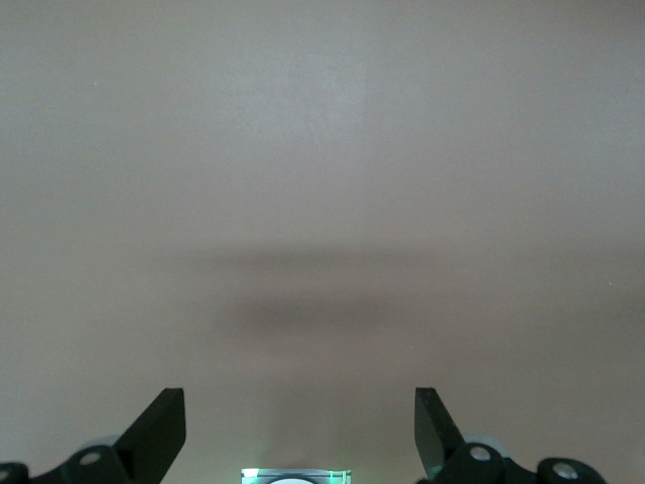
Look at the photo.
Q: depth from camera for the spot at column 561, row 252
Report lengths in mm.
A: The spot at column 561, row 252 sits about 617 mm away.
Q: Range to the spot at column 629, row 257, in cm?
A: The spot at column 629, row 257 sits about 62.1 cm away.
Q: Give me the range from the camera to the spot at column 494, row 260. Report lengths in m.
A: It's roughly 0.617 m from the lens.
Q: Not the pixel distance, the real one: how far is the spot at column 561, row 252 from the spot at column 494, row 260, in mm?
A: Around 109 mm.
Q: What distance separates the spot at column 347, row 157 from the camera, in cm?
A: Estimated at 57.6 cm.
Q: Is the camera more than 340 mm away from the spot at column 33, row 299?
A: yes
